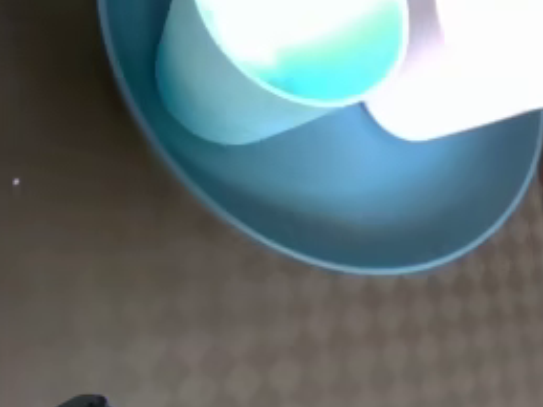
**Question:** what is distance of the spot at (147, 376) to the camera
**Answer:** About 10.4 in.

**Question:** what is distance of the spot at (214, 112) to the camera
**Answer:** About 9.8 in.

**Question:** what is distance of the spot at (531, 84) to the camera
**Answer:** About 10.0 in.

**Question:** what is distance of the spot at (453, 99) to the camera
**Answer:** About 10.7 in.

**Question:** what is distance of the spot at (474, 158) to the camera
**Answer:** About 12.4 in.

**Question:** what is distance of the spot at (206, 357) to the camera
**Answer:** About 10.8 in.

